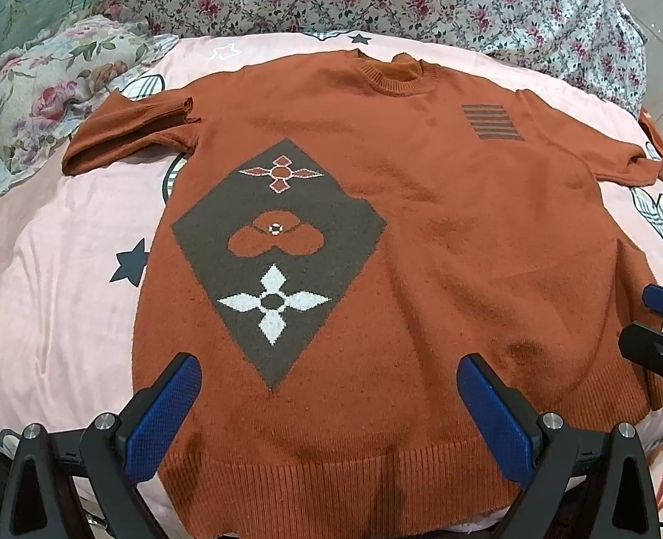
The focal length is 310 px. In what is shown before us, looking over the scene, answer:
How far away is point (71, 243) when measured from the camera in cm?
22.1

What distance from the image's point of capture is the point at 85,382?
6.26 inches

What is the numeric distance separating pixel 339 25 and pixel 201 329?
1.986 feet

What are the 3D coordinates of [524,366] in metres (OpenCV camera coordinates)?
(0.120, 0.060, 0.159)

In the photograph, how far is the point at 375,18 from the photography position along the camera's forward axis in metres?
0.460

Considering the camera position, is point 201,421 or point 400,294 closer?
point 201,421

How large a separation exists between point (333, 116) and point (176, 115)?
18.6cm

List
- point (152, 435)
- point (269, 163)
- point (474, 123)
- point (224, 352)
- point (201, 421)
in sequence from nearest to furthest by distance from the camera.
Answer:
1. point (152, 435)
2. point (201, 421)
3. point (224, 352)
4. point (269, 163)
5. point (474, 123)

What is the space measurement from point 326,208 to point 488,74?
485mm

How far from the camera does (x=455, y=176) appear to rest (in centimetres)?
29.2

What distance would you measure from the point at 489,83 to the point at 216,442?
0.581m

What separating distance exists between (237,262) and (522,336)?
204 mm

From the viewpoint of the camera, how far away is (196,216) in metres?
0.240

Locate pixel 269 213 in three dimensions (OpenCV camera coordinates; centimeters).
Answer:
(-5.0, -4.6, 24.6)

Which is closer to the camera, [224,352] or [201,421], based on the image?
[201,421]

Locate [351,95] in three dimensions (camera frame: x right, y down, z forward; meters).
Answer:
(0.027, -0.233, 0.368)

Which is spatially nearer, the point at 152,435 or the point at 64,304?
the point at 152,435

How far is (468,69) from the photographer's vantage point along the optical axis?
1.474 ft

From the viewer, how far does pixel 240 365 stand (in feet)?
0.581

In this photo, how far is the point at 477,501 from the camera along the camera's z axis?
12.9cm

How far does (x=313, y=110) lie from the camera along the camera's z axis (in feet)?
1.106

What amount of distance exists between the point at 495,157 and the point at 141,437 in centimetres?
39.8

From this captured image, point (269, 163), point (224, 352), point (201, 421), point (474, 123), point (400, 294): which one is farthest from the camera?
point (474, 123)
